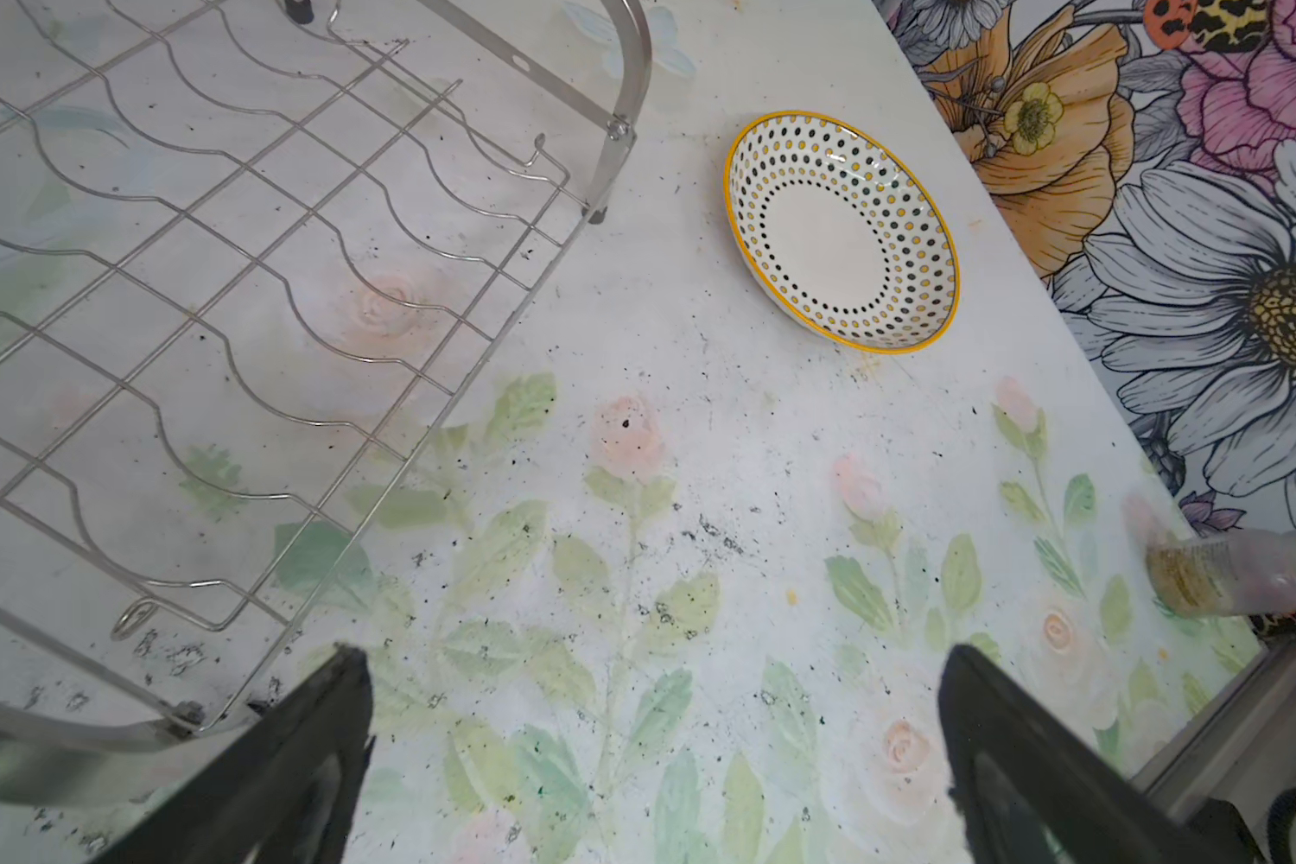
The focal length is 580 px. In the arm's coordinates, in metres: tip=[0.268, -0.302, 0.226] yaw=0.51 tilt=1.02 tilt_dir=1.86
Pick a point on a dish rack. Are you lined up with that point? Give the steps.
Dish rack: pixel (187, 283)
Going straight down, the gripper lands at: (497, 704)
Offset right in the picture ≈ -0.176 m
Offset up in the picture ≈ 0.175 m
Picture right, in the arm's axes = (cos(yaw), sin(yaw)) = (cos(0.51), sin(0.51)) = (0.873, 0.488)
Picture up, in the arm's axes = (-sin(yaw), cos(yaw)) = (-0.488, 0.873)
Move = offset right * picture right + offset up * picture up = -0.176 * (0.873, 0.488) + 0.175 * (-0.488, 0.873) = (-0.239, 0.067) m
Goal = tip + move = (0.268, -0.302) + (-0.239, 0.067) = (0.029, -0.235) m
Distance to move = sqrt((-0.239)^2 + 0.067^2) = 0.248 m
Lined up (within 0.02 m)? 0.248 >= 0.02, so no
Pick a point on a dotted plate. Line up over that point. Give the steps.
Dotted plate: pixel (838, 226)
Going straight down, the gripper lands at: (497, 704)
Offset right in the picture ≈ 0.230 m
Offset up in the picture ≈ 0.315 m
Picture right, in the arm's axes = (cos(yaw), sin(yaw)) = (cos(0.51), sin(0.51)) = (0.873, 0.488)
Picture up, in the arm's axes = (-sin(yaw), cos(yaw)) = (-0.488, 0.873)
Move = offset right * picture right + offset up * picture up = 0.230 * (0.873, 0.488) + 0.315 * (-0.488, 0.873) = (0.047, 0.387) m
Goal = tip + move = (0.268, -0.302) + (0.047, 0.387) = (0.315, 0.085) m
Distance to move = sqrt(0.047^2 + 0.387^2) = 0.390 m
Lined up before moving (within 0.02 m)? 0.390 >= 0.02, so no
